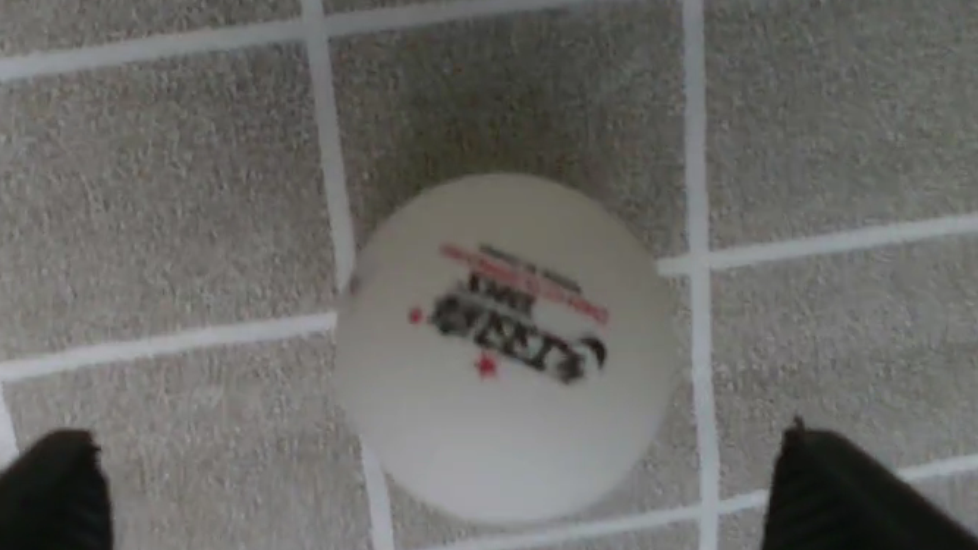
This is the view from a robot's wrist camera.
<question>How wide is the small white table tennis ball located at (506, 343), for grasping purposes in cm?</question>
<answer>3.8</answer>
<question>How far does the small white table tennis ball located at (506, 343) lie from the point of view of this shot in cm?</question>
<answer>14.4</answer>
